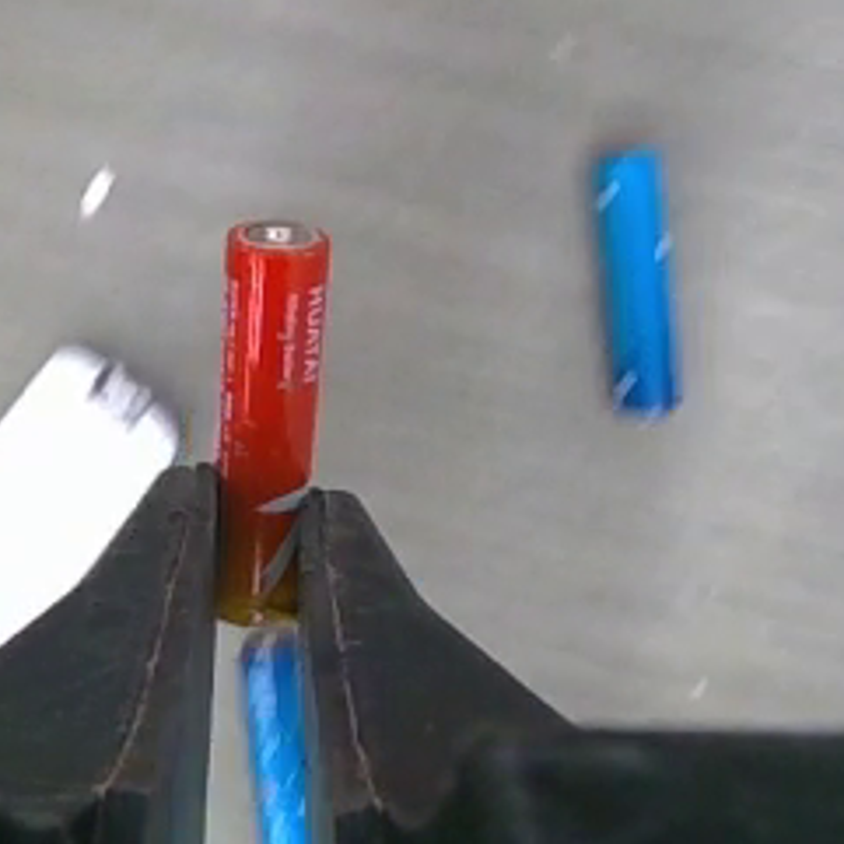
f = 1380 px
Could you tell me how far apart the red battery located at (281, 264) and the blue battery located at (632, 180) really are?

0.107 metres

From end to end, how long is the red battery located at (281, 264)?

0.041 metres

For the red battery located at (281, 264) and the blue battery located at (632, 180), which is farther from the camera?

the blue battery

